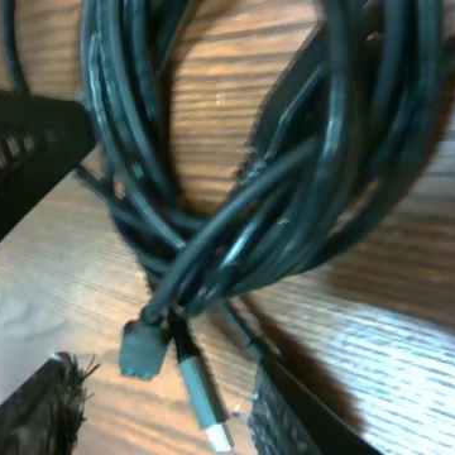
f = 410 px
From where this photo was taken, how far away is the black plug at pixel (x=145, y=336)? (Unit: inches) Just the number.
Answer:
5.0
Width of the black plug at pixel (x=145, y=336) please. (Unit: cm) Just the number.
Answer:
1.4
